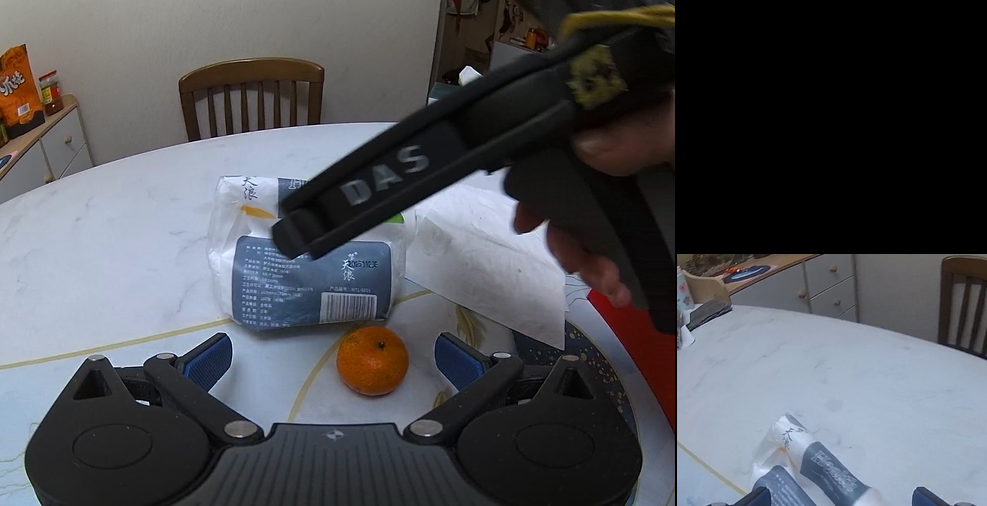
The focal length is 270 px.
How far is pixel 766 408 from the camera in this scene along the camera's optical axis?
308mm

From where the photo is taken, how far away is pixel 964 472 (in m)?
0.212

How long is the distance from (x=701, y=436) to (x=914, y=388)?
0.826ft

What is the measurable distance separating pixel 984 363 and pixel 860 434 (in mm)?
209

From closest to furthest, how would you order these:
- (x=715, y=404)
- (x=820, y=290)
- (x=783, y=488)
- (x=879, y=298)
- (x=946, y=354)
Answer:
(x=783, y=488)
(x=715, y=404)
(x=946, y=354)
(x=820, y=290)
(x=879, y=298)

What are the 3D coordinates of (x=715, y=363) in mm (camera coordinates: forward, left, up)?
(407, 184, 32)

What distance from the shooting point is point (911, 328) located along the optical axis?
108.6cm

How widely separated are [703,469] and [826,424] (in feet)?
0.448

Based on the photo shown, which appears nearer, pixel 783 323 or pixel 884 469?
pixel 884 469

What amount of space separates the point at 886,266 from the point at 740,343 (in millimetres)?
754

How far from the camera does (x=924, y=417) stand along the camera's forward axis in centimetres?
26.9

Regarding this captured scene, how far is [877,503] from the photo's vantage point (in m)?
0.144

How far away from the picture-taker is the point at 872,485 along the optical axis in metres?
0.215

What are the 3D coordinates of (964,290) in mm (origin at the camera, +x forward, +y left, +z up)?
(850, -453, 330)

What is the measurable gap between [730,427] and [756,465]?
0.367ft

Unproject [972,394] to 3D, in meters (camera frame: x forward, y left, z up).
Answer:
(0.289, -0.162, -0.012)

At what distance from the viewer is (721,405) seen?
0.324 m

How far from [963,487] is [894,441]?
7.8 cm

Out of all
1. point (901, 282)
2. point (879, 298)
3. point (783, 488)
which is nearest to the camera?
point (783, 488)

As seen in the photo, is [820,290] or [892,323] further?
[892,323]

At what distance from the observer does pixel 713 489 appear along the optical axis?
0.228 m

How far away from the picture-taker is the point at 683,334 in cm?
48.6

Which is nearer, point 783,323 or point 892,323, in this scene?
point 783,323
